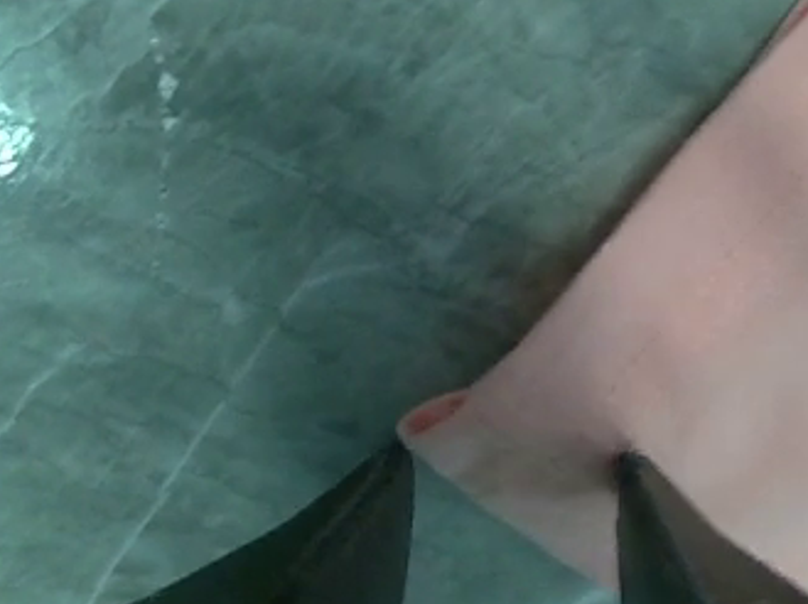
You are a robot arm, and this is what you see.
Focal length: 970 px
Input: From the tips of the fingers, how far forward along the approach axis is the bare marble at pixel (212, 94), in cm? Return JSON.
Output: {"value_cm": 2.1}
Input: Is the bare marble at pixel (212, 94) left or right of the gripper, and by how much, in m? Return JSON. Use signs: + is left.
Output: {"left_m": 0.037}
